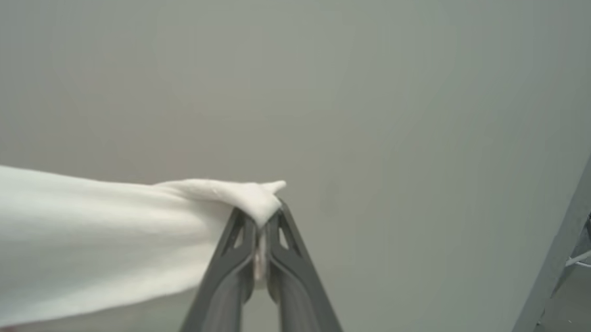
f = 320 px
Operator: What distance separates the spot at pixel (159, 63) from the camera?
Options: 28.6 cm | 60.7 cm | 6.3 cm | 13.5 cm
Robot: 28.6 cm
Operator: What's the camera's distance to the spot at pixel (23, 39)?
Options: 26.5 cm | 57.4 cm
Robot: 26.5 cm
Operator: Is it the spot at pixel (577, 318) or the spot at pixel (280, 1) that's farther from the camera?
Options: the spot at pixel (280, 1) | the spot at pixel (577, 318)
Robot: the spot at pixel (577, 318)
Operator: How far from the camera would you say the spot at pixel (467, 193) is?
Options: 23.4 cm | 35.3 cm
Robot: 35.3 cm
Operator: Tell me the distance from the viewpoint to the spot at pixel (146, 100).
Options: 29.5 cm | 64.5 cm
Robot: 29.5 cm
